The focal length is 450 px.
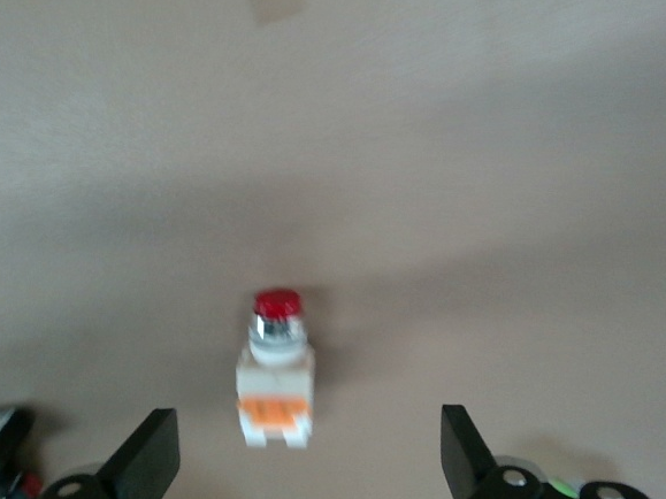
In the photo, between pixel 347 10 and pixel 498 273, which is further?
pixel 498 273

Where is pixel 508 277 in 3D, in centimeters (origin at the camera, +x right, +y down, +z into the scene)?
(9.5, 1.5, 23.8)

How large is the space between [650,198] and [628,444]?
6.15 inches

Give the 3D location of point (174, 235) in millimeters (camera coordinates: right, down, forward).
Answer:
(-80, -7, 227)

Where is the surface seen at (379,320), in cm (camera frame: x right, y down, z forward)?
(2.5, 3.9, 24.4)

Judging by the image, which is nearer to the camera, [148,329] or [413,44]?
[413,44]

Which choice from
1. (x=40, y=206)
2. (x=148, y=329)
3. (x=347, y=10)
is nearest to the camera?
(x=347, y=10)

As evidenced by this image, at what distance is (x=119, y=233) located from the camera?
22.6cm

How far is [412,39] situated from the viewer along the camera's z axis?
203mm

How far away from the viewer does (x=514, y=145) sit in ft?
0.715

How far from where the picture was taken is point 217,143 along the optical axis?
0.214 m

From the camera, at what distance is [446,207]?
8.90 inches

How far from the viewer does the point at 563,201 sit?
22.7cm

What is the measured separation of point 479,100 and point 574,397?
183 mm

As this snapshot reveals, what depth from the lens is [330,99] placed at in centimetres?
21.0

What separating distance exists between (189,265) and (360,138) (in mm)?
108

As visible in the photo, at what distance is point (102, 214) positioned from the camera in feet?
0.731

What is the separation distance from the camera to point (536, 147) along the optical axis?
0.717ft

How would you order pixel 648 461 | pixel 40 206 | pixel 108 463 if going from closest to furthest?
pixel 108 463
pixel 40 206
pixel 648 461

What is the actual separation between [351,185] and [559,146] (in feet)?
0.346

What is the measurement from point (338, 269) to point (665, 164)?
0.175 meters

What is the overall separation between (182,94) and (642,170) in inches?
9.09

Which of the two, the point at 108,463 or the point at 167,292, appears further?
the point at 167,292
